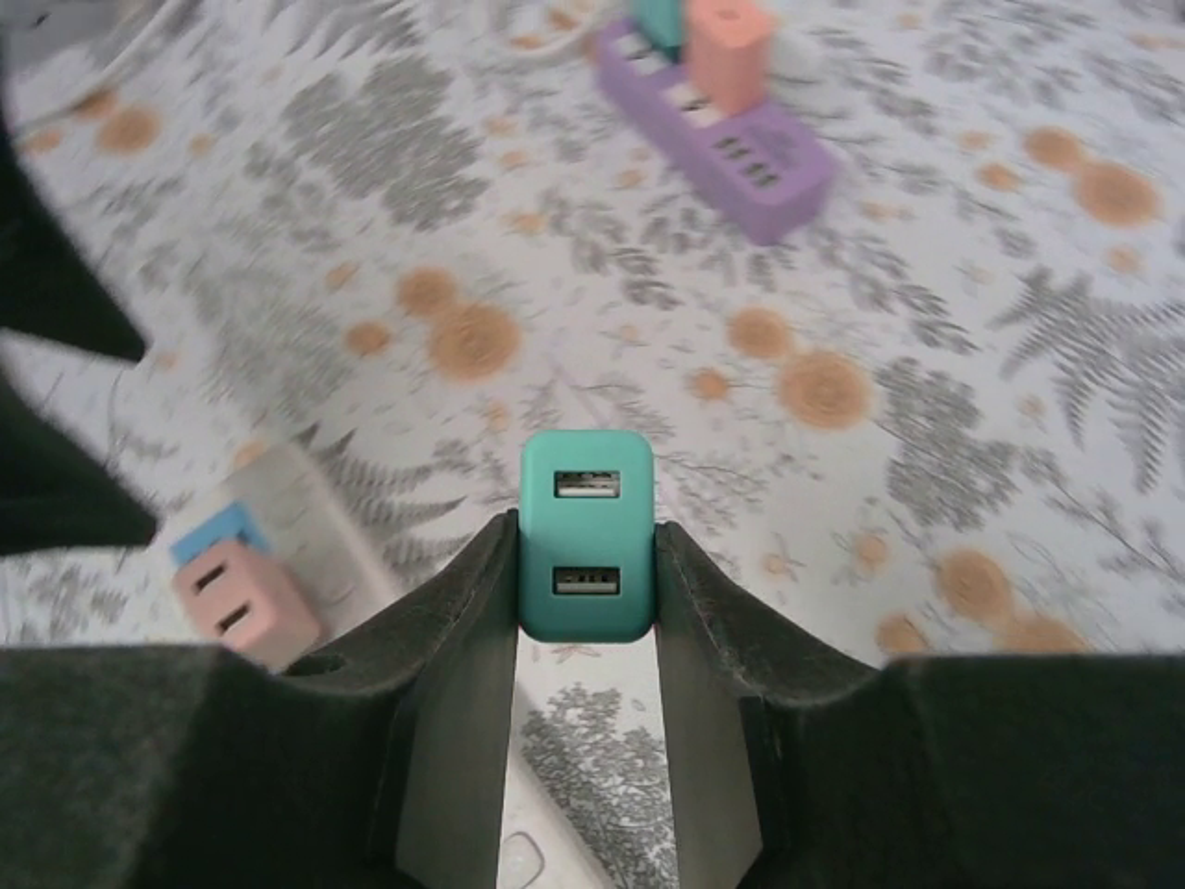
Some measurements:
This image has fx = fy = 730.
- Excluding the object nearer the left edge of the view, which one remains, the purple power strip or the pink plug at pixel 241,597?
= the purple power strip
- If both were the same real size, which would look bigger in the photo: the purple power strip or the pink plug at pixel 241,597?
= the pink plug
- For someone facing the camera, would it be right to tell them the purple power strip is on their right compared to the pink plug at pixel 241,597?
= no
- Trimming the image from the bottom edge upward, which of the purple power strip or the teal plug at pixel 586,489 stays visible longer?
= the purple power strip
